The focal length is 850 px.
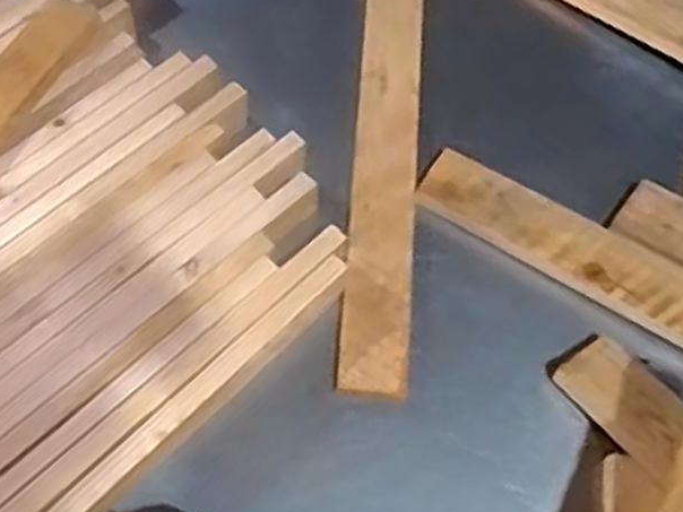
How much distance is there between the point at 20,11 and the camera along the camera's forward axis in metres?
0.701

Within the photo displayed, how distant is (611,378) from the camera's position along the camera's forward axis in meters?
0.636

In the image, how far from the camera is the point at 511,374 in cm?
64.3

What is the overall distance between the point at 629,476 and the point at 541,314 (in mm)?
121

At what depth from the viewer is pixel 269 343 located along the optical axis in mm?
605

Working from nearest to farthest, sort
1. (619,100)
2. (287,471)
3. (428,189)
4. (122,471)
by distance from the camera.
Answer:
(122,471)
(287,471)
(428,189)
(619,100)

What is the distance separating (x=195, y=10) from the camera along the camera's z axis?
772mm

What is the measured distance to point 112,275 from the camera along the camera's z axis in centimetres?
60.9

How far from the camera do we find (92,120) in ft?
2.184

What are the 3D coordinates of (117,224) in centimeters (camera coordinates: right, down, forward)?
(-17.3, -2.4, 62.6)

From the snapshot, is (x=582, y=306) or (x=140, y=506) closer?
(x=140, y=506)

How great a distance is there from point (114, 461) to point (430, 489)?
0.719 ft

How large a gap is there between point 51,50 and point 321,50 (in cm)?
23.8

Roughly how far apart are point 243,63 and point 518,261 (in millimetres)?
288

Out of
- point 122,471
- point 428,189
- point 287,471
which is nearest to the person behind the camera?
point 122,471

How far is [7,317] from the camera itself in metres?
0.592

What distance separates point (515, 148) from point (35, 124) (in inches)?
16.32

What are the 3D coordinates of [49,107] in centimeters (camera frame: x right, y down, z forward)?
(-24.3, -12.3, 66.7)

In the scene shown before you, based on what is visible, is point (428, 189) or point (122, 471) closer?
point (122, 471)

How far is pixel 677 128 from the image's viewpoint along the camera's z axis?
29.82 inches

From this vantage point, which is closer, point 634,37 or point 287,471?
point 287,471

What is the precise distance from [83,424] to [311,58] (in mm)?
377

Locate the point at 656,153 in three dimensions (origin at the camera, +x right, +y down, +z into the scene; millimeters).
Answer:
(255, -88, 757)
